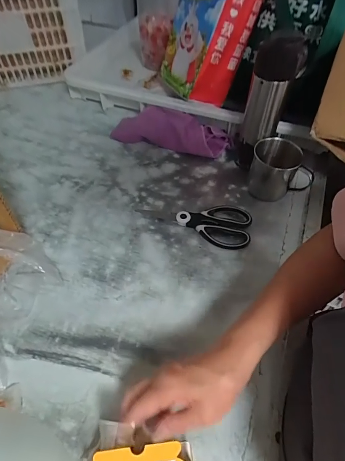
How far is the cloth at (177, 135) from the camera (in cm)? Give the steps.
Opposite edges: (118, 123), (229, 143)
Physical size: about 24.3 cm
Size in the image = sqrt((229 - 118)^2 + (143 - 123)^2) = 113 px
Focal length: about 310 px
Distance from the camera = focal length * physical size / size in the image = 310 * 24.3 / 113 = 66.7 cm
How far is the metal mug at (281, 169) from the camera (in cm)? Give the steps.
Opposite edges: (248, 174), (314, 175)
Physical size: about 11.7 cm
Size in the image = sqrt((314 - 248)^2 + (175 - 174)^2) = 66 px
Distance from the camera = focal length * physical size / size in the image = 310 * 11.7 / 66 = 55.0 cm
